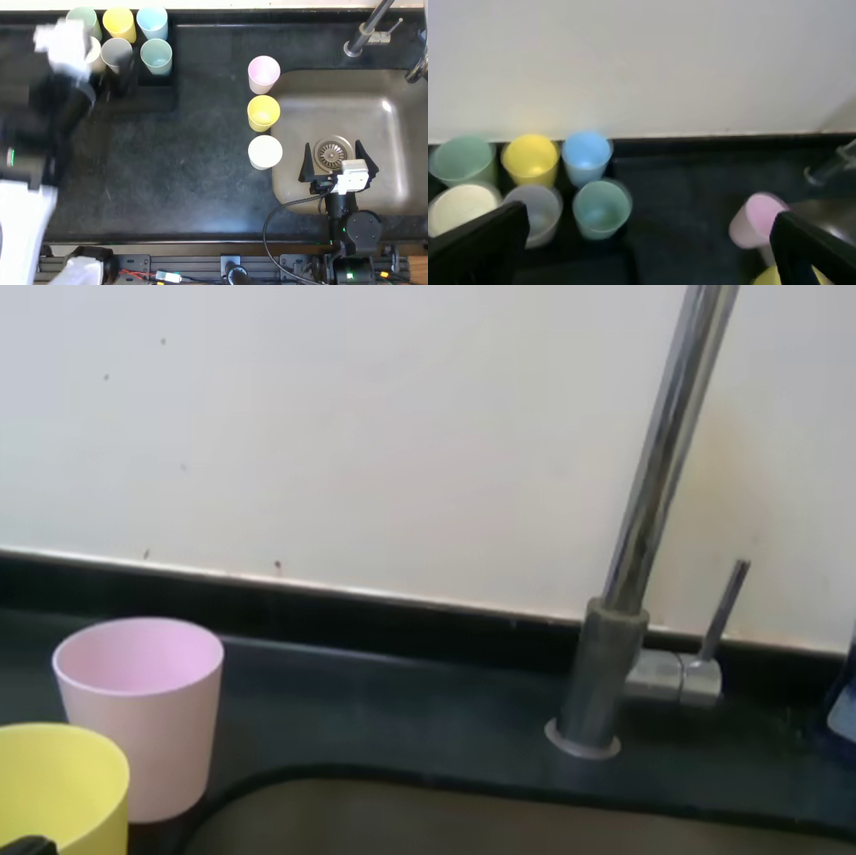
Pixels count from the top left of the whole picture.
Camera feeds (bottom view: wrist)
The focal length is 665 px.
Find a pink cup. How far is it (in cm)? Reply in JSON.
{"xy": [140, 712], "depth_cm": 29.4}
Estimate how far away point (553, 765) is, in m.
0.415
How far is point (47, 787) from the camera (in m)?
0.263
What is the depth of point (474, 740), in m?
0.433
